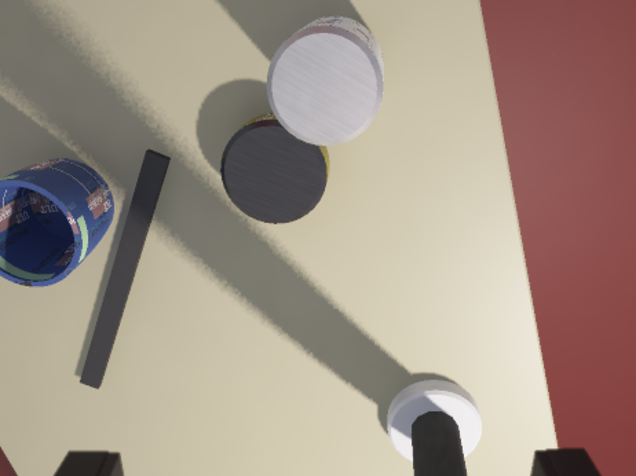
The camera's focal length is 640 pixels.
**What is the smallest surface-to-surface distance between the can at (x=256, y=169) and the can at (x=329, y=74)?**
0.5 in.

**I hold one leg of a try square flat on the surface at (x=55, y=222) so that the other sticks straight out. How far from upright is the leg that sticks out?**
0 degrees.

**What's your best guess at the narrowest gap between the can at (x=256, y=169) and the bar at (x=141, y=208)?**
1.9 in.

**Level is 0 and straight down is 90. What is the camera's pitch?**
68 degrees.

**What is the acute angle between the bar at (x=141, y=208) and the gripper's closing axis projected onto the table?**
68 degrees.

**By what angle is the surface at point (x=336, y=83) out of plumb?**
90 degrees.

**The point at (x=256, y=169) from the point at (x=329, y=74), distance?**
5.1 in.

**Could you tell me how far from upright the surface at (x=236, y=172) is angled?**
90 degrees.

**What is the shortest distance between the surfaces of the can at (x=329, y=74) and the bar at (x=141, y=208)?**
4.8 in.

